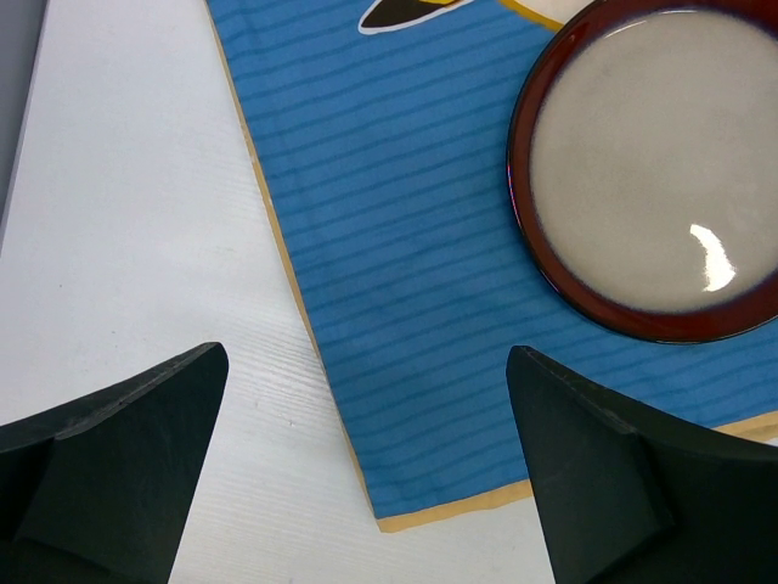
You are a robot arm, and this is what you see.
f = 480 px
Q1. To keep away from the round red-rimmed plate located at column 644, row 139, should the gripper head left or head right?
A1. Left.

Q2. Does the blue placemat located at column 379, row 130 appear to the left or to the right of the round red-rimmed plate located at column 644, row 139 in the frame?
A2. Left.

